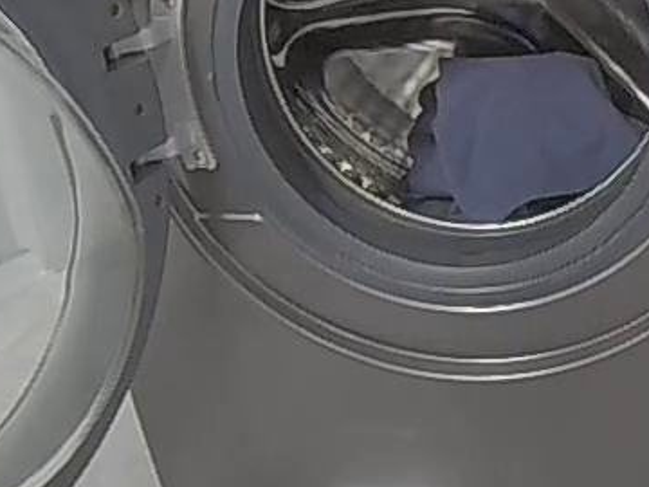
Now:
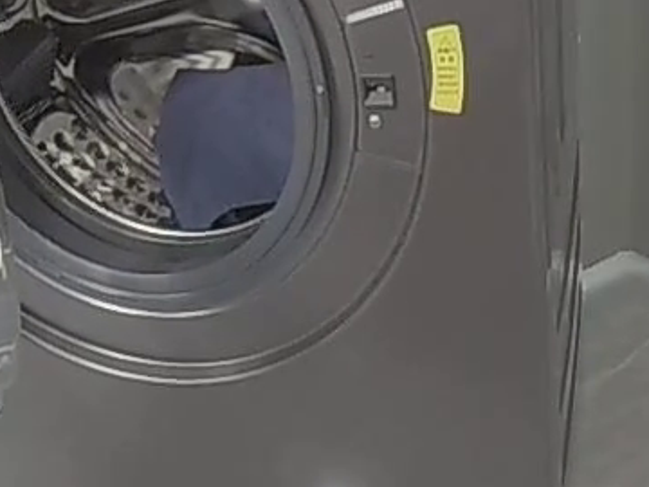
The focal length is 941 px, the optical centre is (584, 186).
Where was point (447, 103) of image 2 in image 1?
out of view
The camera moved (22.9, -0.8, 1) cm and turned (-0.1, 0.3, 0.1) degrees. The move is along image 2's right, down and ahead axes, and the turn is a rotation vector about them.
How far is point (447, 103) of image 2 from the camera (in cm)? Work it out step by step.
Match in image 1: out of view, so can't triangulate
Depth ≈ 57.3 cm
